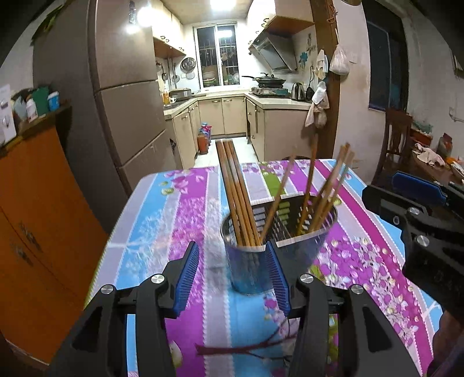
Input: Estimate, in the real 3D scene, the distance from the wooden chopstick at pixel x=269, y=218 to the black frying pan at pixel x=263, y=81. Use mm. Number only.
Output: 2150
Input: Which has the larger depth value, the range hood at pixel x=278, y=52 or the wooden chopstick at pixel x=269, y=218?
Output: range hood
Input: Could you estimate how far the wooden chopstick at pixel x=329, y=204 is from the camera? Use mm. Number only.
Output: 216
